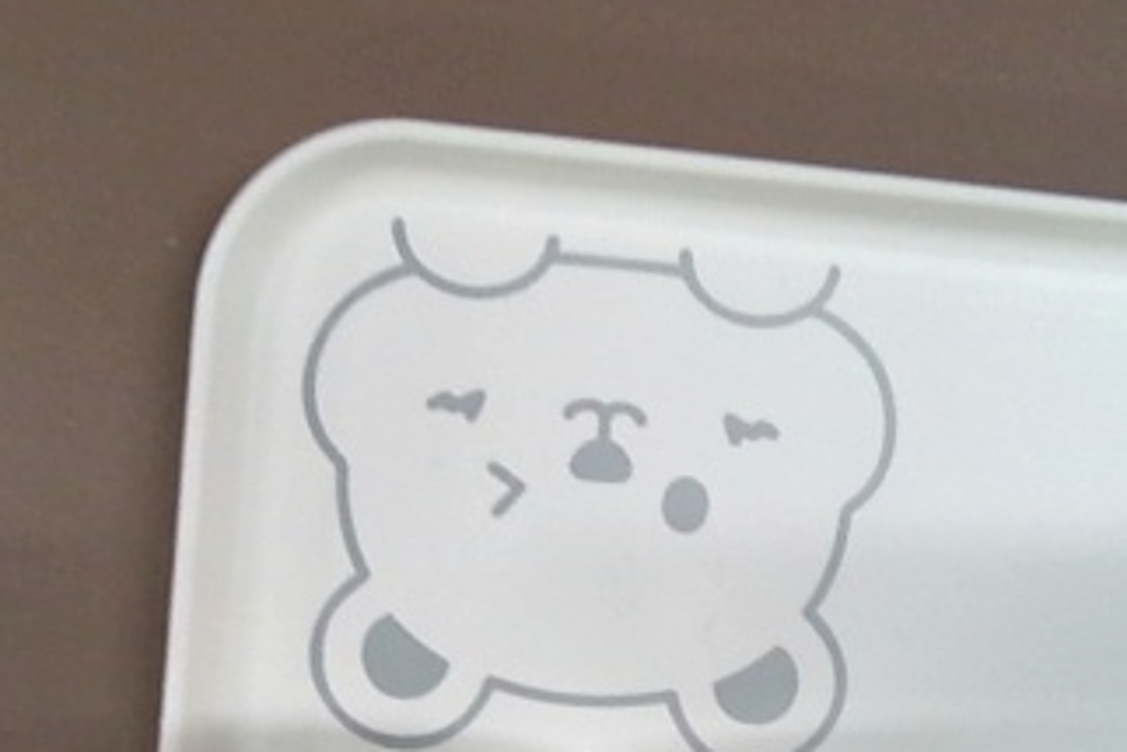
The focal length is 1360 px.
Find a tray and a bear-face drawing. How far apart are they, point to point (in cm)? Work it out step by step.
Tray: at (1125, 547), depth ≈ 24.5 cm
Bear-face drawing: at (603, 477), depth ≈ 23.7 cm
Gap across the image ≈ 9.6 cm
Depth gap = 24.5 - 23.7 = 0.8 cm
Distance = sqrt(gap across the image^2 + depth gap^2) = sqrt(9.6^2 + 0.8^2) = 9.6 cm
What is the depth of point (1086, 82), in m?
0.245
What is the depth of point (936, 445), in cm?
24.2
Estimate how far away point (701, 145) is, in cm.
24.0
